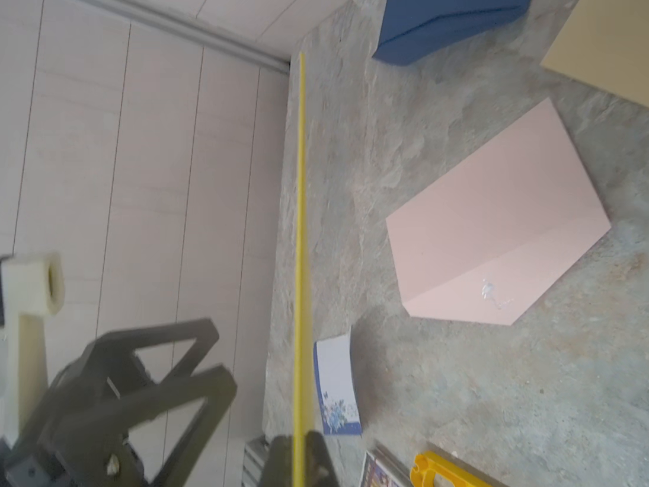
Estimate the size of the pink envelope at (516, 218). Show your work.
Real size ≈ 22.7 cm
Opposite edges: (403, 304), (584, 169)
Apparent size = √((584 - 403)² + (304 - 169)²) = 226 px
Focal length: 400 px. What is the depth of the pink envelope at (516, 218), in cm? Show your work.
Depth = focal length × real size / apparent size = 400 × 22.7 / 226 = 40.2 cm
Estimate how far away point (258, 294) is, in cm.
83.3
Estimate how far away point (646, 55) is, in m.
0.305
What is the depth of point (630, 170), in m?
0.308
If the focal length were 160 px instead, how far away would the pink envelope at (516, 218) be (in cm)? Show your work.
Depth = focal length × real size / apparent size = 160 × 22.7 / 226 = 16.1 cm
